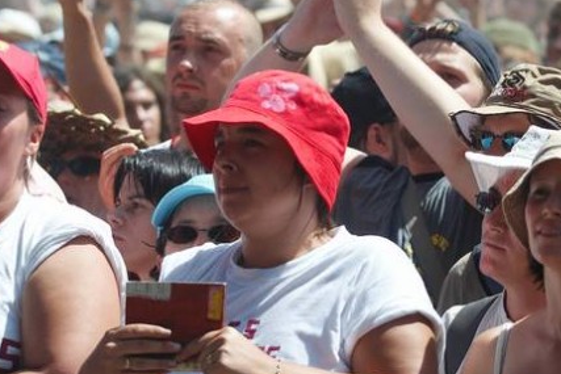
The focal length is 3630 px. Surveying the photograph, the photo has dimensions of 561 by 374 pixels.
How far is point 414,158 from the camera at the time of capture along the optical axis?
1130 centimetres

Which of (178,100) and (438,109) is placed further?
(178,100)

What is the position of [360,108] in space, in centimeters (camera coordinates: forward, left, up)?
(1241, -27, 27)

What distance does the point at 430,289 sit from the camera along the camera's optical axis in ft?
34.6

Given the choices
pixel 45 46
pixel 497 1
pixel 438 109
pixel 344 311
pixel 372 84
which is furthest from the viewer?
pixel 497 1

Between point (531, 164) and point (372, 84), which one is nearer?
point (531, 164)

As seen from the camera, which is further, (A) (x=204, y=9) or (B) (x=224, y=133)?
(A) (x=204, y=9)

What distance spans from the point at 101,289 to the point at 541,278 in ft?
3.51

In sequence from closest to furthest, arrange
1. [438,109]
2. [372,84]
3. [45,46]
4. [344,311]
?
1. [344,311]
2. [438,109]
3. [372,84]
4. [45,46]

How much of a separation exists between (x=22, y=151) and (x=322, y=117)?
90 centimetres

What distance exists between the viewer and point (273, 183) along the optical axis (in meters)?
8.79

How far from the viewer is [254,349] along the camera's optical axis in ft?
26.2

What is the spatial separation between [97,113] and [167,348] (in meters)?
5.92

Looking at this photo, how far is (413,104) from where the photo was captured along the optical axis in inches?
397

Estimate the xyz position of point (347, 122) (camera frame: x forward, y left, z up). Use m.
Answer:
(9.15, -0.17, 0.16)

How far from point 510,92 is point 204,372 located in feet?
7.68

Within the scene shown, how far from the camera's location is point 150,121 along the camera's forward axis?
53.2 feet

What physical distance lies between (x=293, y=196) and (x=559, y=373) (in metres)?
1.06

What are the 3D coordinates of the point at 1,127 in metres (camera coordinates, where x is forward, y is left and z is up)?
(9.32, 0.71, 0.15)

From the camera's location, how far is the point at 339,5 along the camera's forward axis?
10.3 m

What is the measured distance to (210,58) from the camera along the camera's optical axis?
13.6 m

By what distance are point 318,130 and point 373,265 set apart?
1.83ft

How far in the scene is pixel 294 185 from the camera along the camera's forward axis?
8.83 meters
